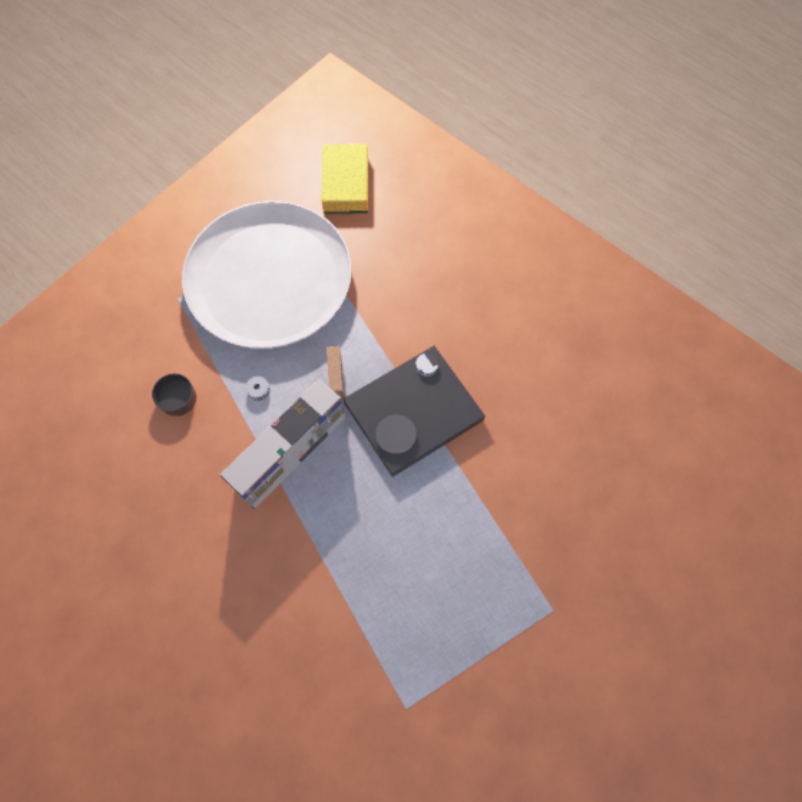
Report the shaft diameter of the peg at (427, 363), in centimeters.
2.8
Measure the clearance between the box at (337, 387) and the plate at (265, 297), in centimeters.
2.9
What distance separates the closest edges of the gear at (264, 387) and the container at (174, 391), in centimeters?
6.6
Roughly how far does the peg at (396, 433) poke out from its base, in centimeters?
0.8
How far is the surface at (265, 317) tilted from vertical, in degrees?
90
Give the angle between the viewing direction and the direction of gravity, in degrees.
21
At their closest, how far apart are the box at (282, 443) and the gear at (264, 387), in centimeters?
6.0
